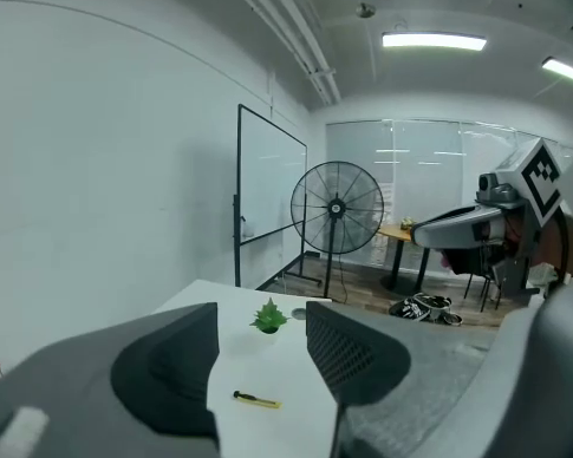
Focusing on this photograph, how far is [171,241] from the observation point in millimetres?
932

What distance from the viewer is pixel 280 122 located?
1915 millimetres

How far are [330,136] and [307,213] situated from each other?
186.7 centimetres

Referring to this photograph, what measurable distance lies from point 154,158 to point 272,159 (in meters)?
0.831

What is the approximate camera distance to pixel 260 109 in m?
1.547

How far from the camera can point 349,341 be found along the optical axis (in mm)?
69

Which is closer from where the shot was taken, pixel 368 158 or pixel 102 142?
pixel 102 142

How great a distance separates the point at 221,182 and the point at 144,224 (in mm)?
637

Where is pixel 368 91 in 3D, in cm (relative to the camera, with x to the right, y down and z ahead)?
(137.1, -214.4, 229.4)

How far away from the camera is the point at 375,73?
1.956 meters

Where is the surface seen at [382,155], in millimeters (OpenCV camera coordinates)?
(1471, -1083, 2445)

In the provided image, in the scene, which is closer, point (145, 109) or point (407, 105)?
point (145, 109)

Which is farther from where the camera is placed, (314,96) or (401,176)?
(314,96)

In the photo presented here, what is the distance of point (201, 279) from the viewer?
1.174 metres

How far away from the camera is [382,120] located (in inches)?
91.58

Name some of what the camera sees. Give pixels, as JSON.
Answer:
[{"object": "utility knife", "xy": [260, 398]}]

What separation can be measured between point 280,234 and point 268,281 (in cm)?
58.5

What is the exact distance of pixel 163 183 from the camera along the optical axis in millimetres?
836
